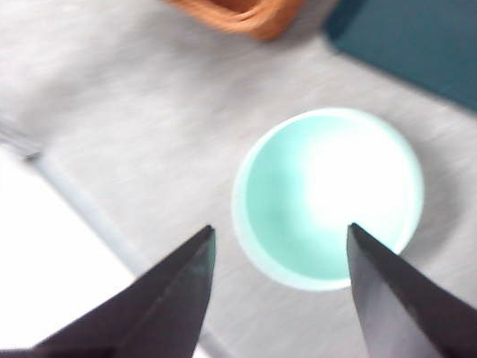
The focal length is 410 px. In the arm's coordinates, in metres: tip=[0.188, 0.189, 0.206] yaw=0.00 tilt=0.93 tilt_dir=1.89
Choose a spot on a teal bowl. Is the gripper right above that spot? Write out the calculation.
Teal bowl: pixel (331, 168)
Going straight down, the gripper lands at: (383, 308)
Gap right in the image ≈ -0.028 m
Gap up in the image ≈ 0.103 m
Image right, in the arm's axes = (cos(yaw), sin(yaw)) = (cos(0.00), sin(0.00)) = (1.000, 0.000)
Image up, in the arm's axes = (-sin(yaw), cos(yaw)) = (0.000, 1.000)
Move = gap right * image right + gap up * image up = -0.028 * (1.000, 0.000) + 0.103 * (0.000, 1.000) = (-0.028, 0.103) m
New position = tip + move = (0.188, 0.189) + (-0.028, 0.103) = (0.160, 0.292) m
Distance to move = sqrt((-0.028)^2 + 0.103^2) = 0.107 m
Lined up (within 0.02 m)? 0.107 >= 0.02, so no
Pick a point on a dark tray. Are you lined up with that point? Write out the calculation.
Dark tray: pixel (453, 9)
Going straight down, the gripper lands at: (383, 308)
Gap right in the image ≈ 0.086 m
Gap up in the image ≈ 0.229 m
Image right, in the arm's axes = (cos(yaw), sin(yaw)) = (cos(0.00), sin(0.00)) = (1.000, 0.000)
Image up, in the arm's axes = (-sin(yaw), cos(yaw)) = (0.000, 1.000)
Move = gap right * image right + gap up * image up = 0.086 * (1.000, 0.000) + 0.229 * (0.000, 1.000) = (0.086, 0.229) m
New position = tip + move = (0.188, 0.189) + (0.086, 0.229) = (0.274, 0.418) m
Distance to move = sqrt(0.086^2 + 0.229^2) = 0.245 m
Lined up (within 0.02 m)? 0.245 >= 0.02, so no
